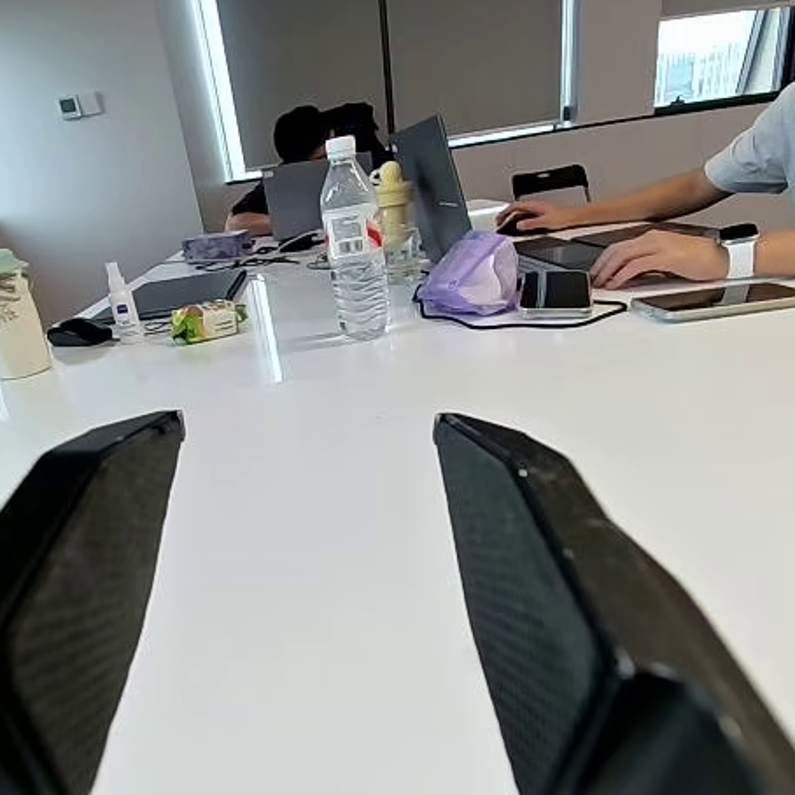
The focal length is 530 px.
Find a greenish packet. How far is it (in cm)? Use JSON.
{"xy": [211, 323], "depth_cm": 72.7}
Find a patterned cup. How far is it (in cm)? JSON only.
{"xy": [2, 316], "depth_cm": 63.9}
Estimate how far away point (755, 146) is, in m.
0.917
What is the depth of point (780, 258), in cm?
61.9
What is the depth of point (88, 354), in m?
0.769
